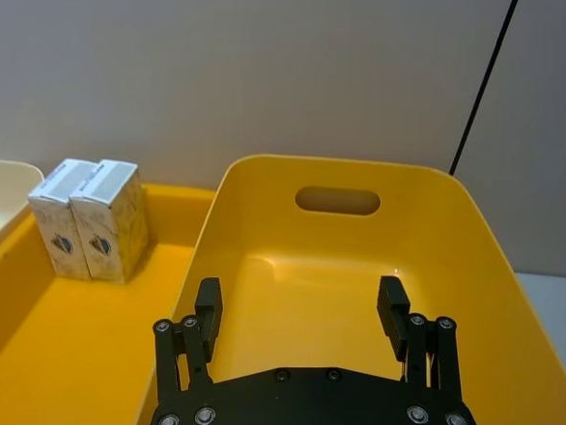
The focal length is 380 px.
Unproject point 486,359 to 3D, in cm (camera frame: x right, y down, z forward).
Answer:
(13.7, 10.0, 25.6)

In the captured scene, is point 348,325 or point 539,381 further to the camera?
point 348,325

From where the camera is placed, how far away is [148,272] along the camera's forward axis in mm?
376

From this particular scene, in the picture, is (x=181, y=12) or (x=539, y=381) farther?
(x=181, y=12)

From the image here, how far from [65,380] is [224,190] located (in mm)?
194

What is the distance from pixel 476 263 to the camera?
11.18 inches

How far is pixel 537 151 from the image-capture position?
323 mm

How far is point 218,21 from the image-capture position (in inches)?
11.18

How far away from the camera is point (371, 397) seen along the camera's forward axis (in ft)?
0.376

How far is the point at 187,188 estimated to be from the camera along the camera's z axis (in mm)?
375

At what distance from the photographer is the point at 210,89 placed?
1.044 ft

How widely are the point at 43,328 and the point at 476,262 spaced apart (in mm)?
358

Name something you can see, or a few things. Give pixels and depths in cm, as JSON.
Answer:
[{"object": "basket floor", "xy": [314, 291], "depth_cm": 37.5}]

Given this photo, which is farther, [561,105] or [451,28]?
[561,105]

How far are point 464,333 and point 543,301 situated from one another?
0.516ft

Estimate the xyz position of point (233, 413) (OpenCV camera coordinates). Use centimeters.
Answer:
(-1.4, 5.8, 10.9)

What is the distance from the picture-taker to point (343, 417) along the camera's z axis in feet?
0.357

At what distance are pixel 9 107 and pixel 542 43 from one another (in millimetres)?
448
